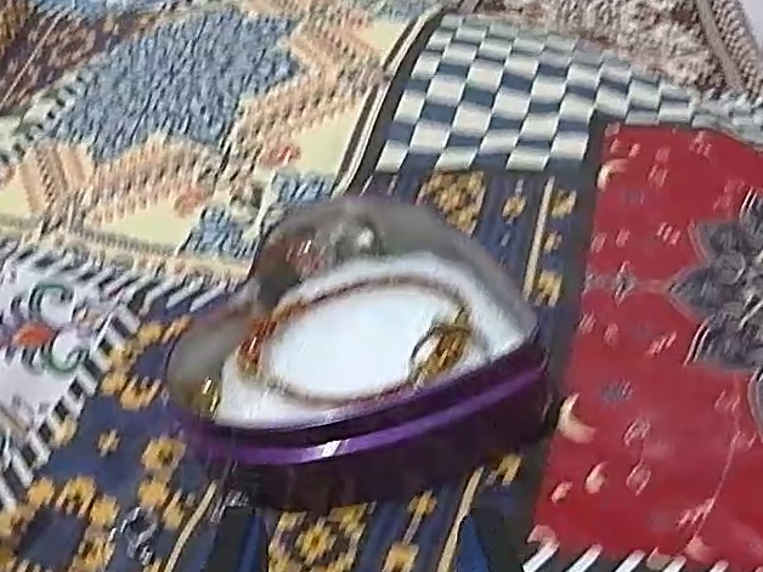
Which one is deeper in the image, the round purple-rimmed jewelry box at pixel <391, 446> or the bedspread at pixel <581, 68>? The bedspread is further.
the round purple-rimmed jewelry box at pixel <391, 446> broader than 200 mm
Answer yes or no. no
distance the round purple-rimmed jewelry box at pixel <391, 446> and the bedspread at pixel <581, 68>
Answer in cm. That's roughly 23.4 cm.
